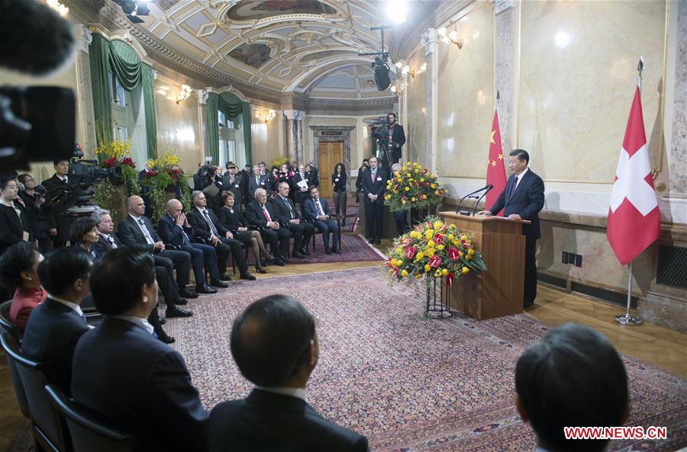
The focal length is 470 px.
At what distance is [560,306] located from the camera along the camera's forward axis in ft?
14.7

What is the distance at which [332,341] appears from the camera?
3676 mm

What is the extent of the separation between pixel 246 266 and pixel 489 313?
310 centimetres

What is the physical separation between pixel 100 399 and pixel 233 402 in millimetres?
500

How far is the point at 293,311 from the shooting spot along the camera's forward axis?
3.70 feet

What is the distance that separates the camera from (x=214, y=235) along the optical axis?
18.6 feet

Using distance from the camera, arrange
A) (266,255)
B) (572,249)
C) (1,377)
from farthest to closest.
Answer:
1. (266,255)
2. (572,249)
3. (1,377)

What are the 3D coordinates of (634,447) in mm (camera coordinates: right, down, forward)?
(1377, 1047, 2213)

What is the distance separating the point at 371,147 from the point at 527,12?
14228 millimetres

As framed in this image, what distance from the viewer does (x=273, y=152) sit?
55.8ft

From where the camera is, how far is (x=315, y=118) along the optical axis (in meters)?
18.7

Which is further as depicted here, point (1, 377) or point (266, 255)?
point (266, 255)

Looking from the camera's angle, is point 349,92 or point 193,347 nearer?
point 193,347

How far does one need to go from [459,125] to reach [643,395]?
4850 millimetres

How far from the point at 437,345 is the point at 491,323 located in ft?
2.30

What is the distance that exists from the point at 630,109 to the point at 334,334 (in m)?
3.28

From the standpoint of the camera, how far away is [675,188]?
149 inches

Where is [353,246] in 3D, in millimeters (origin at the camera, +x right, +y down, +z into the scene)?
(164, 355, 8055)

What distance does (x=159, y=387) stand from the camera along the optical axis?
131 centimetres

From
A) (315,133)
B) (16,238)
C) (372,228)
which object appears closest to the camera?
(16,238)

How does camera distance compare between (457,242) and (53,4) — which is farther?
(53,4)

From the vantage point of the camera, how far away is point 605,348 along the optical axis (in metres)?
0.89

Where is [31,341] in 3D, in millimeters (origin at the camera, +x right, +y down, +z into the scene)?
(-1170, 435, 1756)
